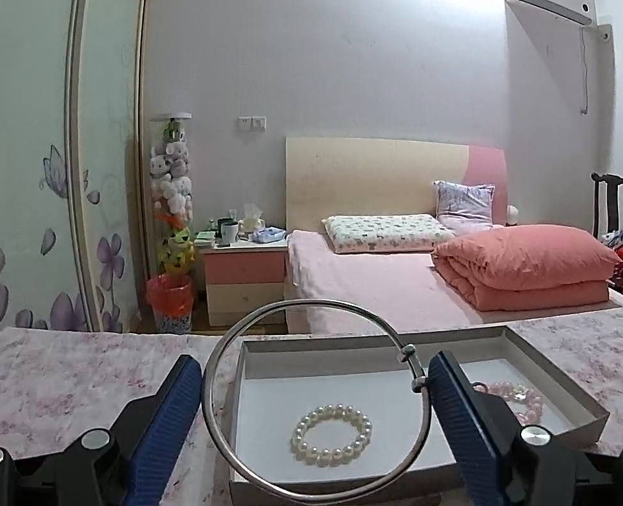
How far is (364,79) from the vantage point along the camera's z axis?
225.8cm

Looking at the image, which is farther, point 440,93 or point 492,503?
point 440,93

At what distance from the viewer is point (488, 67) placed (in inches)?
91.38

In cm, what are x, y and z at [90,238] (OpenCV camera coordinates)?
(-95.7, -6.4, 150.8)

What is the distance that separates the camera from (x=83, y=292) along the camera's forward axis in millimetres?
1469

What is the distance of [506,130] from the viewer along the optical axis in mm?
2440

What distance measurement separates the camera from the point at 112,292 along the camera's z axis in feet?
5.772

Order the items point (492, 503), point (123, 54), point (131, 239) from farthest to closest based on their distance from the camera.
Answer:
1. point (131, 239)
2. point (123, 54)
3. point (492, 503)

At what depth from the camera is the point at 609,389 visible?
0.340 metres

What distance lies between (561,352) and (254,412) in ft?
1.313

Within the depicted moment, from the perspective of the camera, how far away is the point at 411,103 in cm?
232.5

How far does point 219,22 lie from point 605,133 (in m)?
3.094

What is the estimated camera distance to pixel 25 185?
1.028m

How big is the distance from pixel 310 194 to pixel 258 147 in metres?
0.427

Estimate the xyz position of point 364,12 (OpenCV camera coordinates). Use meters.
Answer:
(0.331, -1.534, 2.151)

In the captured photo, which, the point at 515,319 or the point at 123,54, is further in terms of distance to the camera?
the point at 123,54

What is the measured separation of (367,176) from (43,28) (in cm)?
190.0
